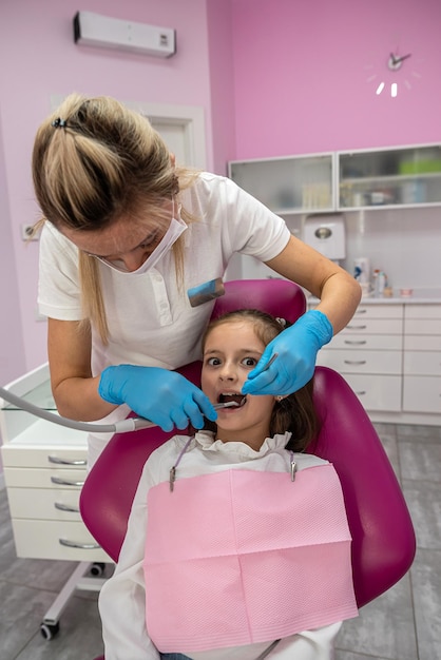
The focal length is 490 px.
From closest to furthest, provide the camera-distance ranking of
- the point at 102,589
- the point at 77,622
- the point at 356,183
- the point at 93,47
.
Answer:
the point at 102,589
the point at 77,622
the point at 93,47
the point at 356,183

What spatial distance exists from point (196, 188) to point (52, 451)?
101 centimetres

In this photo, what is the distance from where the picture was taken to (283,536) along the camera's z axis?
3.13ft

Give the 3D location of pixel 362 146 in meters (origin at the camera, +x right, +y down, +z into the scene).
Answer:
(0.98, -1.27, 3.41)

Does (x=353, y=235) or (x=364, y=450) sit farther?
(x=353, y=235)

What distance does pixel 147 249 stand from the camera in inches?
35.1

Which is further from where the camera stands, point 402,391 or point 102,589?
point 402,391

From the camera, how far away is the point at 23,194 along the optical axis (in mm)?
2631

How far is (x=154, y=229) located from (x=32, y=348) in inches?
85.2

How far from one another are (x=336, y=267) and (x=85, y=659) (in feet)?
4.72

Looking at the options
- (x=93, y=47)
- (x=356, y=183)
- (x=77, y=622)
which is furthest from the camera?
(x=356, y=183)

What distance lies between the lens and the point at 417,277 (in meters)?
3.52

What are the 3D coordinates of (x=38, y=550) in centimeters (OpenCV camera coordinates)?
(-62, 75, 167)

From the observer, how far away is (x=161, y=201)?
0.83m

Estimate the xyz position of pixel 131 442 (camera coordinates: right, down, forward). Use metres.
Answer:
(-0.20, 0.26, 1.12)

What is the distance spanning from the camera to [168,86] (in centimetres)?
299

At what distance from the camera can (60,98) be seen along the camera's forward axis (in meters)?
2.70

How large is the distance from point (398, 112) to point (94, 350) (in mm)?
3009

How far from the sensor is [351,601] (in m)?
0.92

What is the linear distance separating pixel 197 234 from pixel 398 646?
57.2 inches

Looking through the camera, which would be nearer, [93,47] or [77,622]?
[77,622]

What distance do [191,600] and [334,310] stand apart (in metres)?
0.63

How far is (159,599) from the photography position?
94 centimetres
